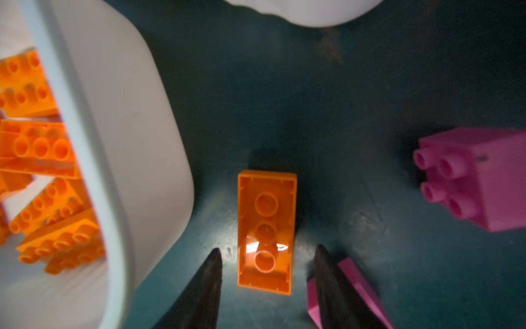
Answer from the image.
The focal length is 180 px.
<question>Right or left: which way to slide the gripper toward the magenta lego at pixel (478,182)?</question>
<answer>right</answer>
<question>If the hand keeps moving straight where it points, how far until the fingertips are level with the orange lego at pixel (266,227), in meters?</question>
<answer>~0.015 m</answer>
